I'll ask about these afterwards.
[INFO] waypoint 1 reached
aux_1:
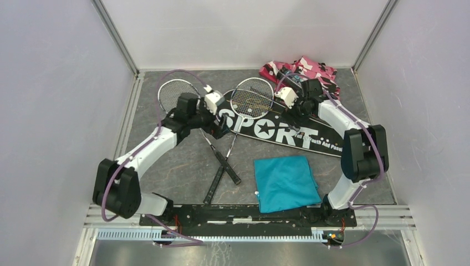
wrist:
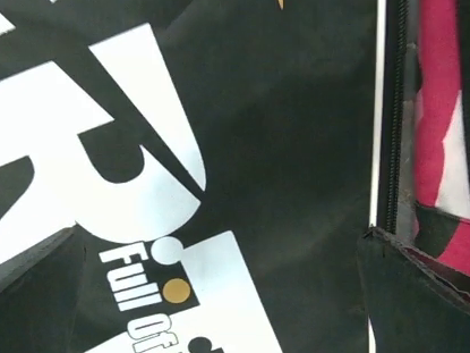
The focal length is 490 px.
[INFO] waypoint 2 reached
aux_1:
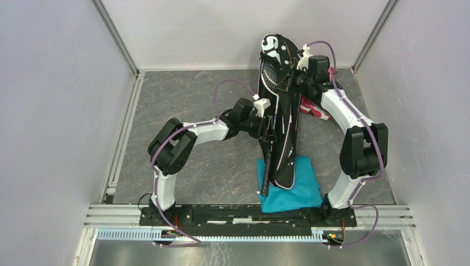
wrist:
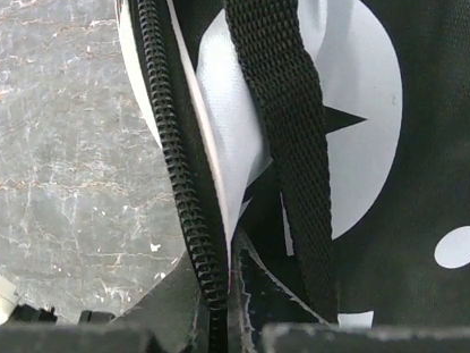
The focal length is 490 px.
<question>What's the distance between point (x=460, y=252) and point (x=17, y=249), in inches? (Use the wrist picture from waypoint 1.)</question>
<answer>Around 7.4 in.</answer>
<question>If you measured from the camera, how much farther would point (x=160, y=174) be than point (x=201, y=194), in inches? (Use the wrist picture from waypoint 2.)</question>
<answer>The gap is 11.7 in.</answer>
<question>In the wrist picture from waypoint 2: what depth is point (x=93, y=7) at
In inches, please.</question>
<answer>Point (x=93, y=7) sits about 17.9 in away.</answer>
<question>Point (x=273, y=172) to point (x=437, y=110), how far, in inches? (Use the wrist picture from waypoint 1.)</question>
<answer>My estimate is 2.8 in.</answer>
